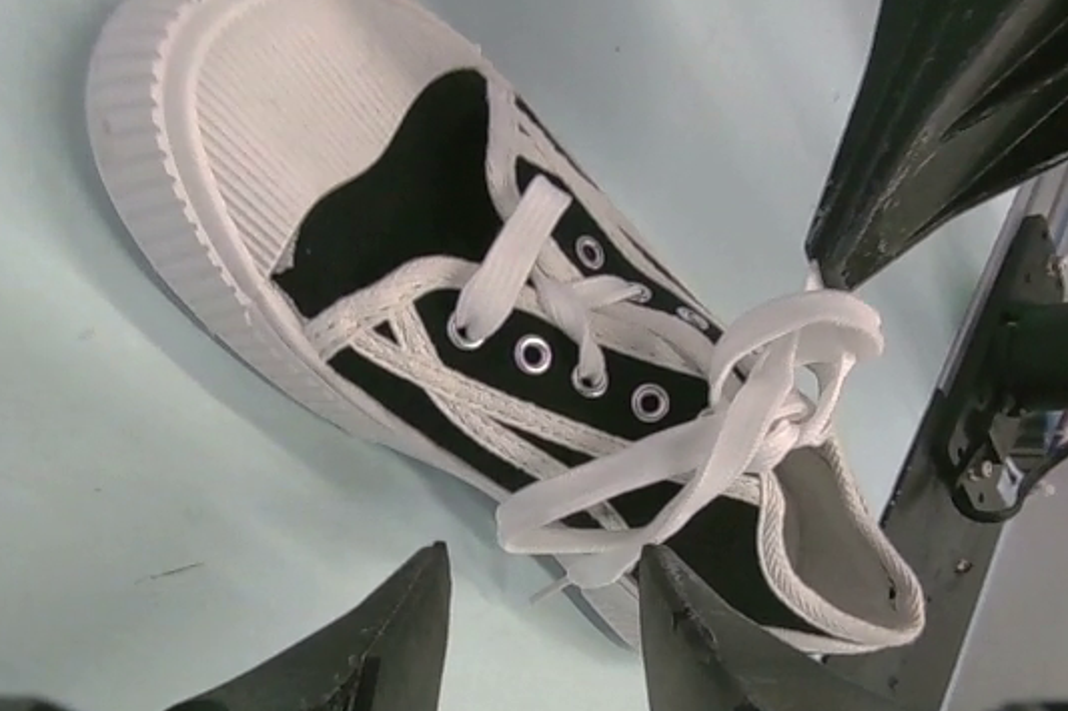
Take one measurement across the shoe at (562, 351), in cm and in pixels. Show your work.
Actual size ≈ 23.5 cm
Edge pixels: (99, 42), (918, 588)
Apparent size = √((918 − 99)² + (588 − 42)²) = 984 px
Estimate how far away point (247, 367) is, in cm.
18.7
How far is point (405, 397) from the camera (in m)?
0.167
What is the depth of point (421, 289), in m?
0.160
